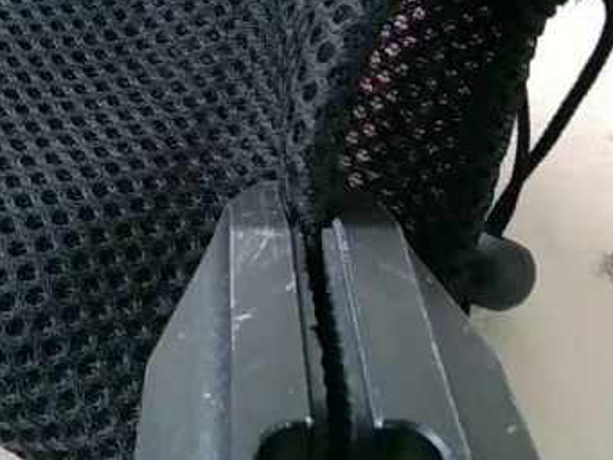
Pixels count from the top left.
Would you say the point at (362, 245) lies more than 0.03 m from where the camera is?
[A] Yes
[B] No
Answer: [A]
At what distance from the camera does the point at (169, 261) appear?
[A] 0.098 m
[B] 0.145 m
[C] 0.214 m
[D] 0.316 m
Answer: [A]
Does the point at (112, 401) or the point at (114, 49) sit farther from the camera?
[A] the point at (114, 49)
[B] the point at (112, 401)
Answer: [A]
